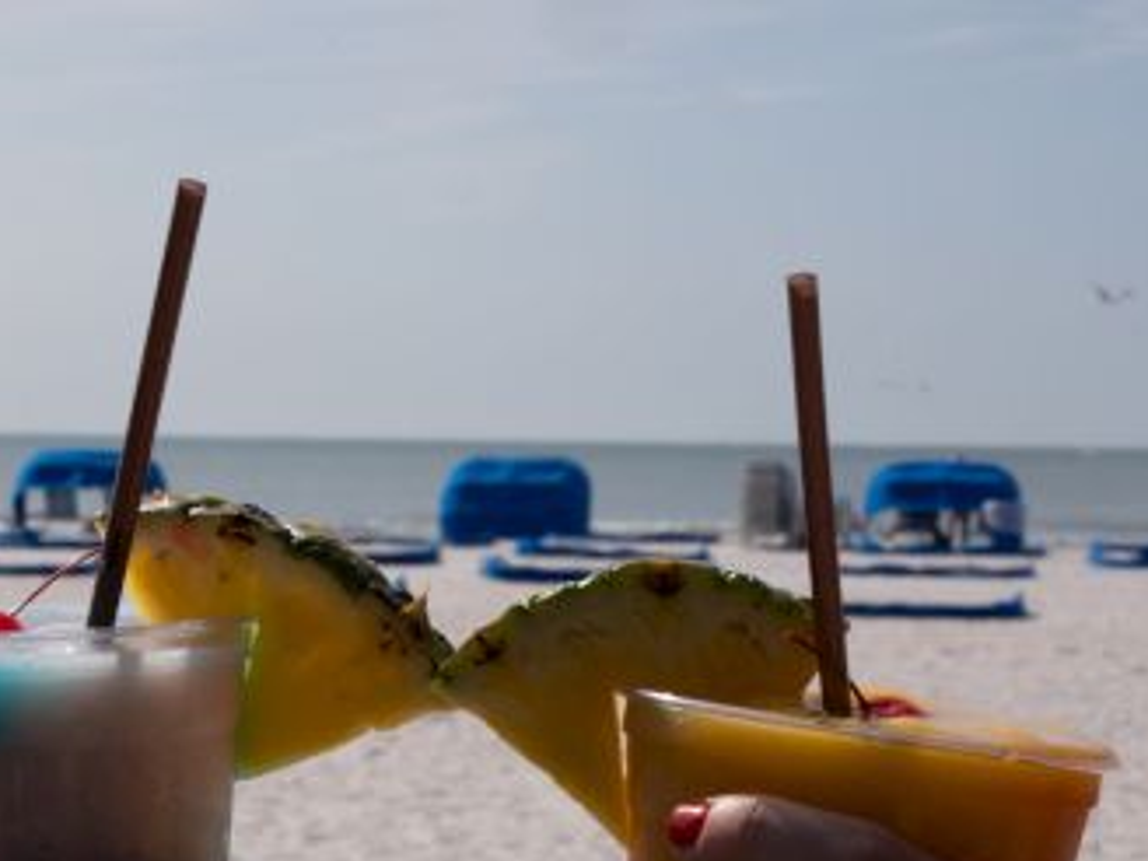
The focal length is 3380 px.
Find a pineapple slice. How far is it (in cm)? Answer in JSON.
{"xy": [624, 649], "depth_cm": 78.2}
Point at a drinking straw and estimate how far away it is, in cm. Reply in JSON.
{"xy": [148, 400], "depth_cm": 78.3}
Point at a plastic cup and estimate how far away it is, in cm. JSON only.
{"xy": [29, 761], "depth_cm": 77.4}
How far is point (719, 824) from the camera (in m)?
0.709
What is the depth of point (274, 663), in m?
0.842
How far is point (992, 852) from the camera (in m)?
0.722
